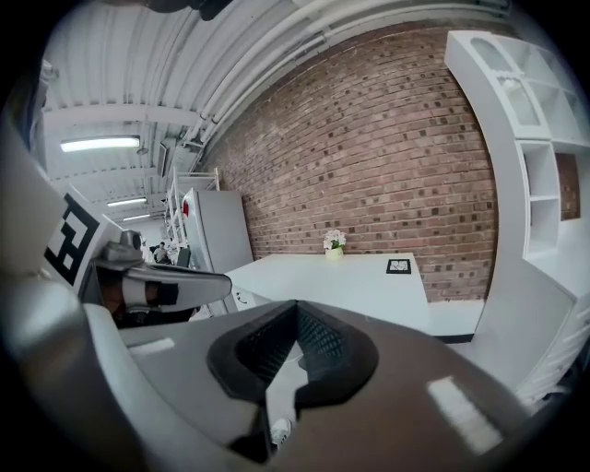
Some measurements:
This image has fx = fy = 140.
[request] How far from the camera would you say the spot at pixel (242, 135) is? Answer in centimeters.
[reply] about 141.4 centimeters
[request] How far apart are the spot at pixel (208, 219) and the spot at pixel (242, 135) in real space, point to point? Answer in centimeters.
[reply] about 108.3 centimeters
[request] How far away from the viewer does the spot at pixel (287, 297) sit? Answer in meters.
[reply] about 0.562 meters
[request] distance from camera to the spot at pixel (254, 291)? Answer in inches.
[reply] about 26.0 inches
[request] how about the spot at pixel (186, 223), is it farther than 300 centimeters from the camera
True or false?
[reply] false
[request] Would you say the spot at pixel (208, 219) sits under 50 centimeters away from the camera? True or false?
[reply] false
